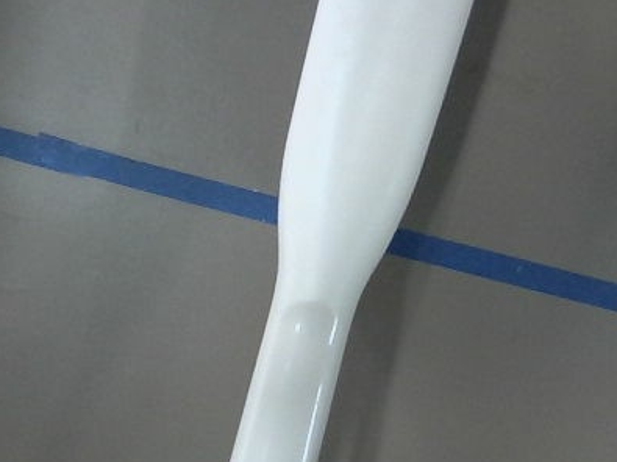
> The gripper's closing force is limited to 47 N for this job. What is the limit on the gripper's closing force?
The gripper's closing force is limited to 47 N.
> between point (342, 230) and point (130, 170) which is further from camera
point (130, 170)
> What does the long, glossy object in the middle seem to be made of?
Smooth, hard plastic
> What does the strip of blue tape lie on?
The blue tape lies on a flat grey surface.
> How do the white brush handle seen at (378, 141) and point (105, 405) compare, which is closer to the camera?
white brush handle seen at (378, 141)
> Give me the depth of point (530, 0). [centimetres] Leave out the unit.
23.4
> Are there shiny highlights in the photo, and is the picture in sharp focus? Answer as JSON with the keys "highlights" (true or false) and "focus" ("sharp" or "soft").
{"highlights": true, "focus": "soft"}
